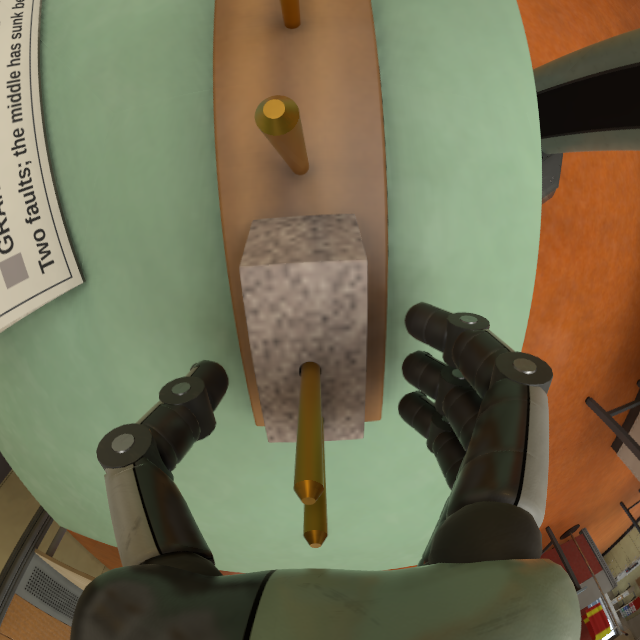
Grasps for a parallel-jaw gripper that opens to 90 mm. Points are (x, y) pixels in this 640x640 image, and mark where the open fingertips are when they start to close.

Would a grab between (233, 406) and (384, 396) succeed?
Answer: Yes

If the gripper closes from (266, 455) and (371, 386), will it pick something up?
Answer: Yes

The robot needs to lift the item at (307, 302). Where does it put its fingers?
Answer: [[233, 416], [384, 396]]

